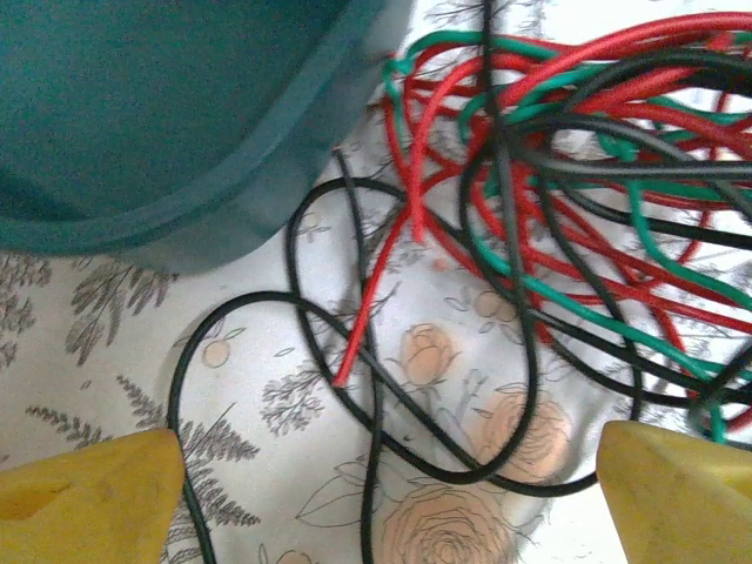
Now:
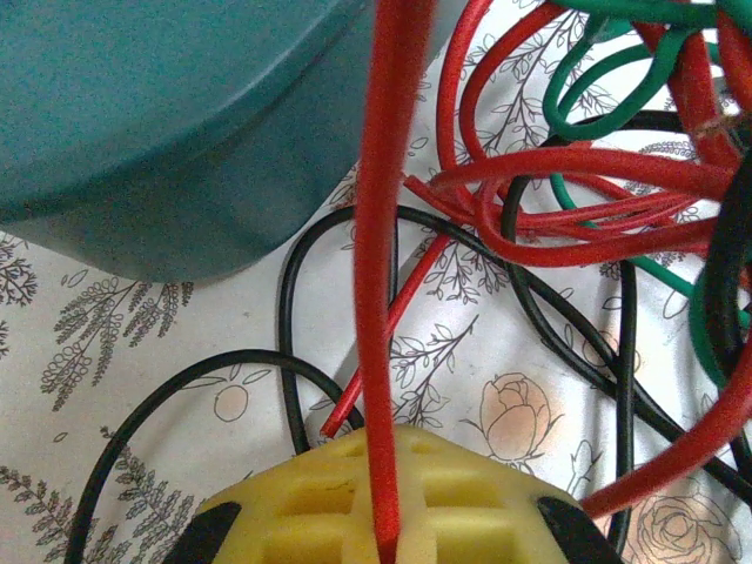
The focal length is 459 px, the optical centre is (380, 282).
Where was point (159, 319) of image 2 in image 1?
[155, 292]
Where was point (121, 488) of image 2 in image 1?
[137, 418]
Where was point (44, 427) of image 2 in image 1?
[72, 377]
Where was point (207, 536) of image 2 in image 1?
on the gripper
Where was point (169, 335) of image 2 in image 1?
[164, 305]
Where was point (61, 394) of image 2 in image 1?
[83, 352]
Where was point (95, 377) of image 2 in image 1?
[109, 339]
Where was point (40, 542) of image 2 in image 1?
hidden
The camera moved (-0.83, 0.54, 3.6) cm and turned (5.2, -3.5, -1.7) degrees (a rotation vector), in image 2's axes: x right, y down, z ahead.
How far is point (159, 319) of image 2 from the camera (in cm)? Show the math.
Same point in image 1: (155, 292)
Lens distortion: small
With the camera's turn undone = (155, 292) rotated by (-5.2, 3.5, 1.7) degrees = (187, 327)
Shift in x = 187 - 159 = 28 px
Pixels from centre = 187 - 380 = -193 px
Depth = (focal length · move right - pixels from centre · move ahead) / shift = (459 · (-0.83) - (-193) · 3.6) / 28 = (-380.97 - (-694.8)) / 28 = 313.83 / 28 = 11.2 cm
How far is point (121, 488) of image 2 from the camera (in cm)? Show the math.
Same point in image 1: (137, 418)
Lens distortion: small
With the camera's turn undone = (137, 418) rotated by (-5.2, 3.5, 1.7) degrees = (161, 453)
Shift in x = 161 - 121 = 40 px
Pixels from centre = 161 - 380 = -219 px
Depth = (focal length · move right - pixels from centre · move ahead) / shift = (459 · (-0.83) - (-219) · 3.6) / 40 = (-380.97 - (-788.4)) / 40 = 407.43 / 40 = 10.2 cm
